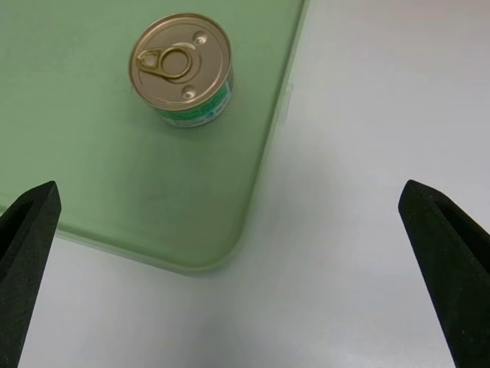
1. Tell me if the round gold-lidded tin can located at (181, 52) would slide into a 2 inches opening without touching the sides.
no
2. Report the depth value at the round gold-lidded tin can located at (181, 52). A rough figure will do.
28 centimetres
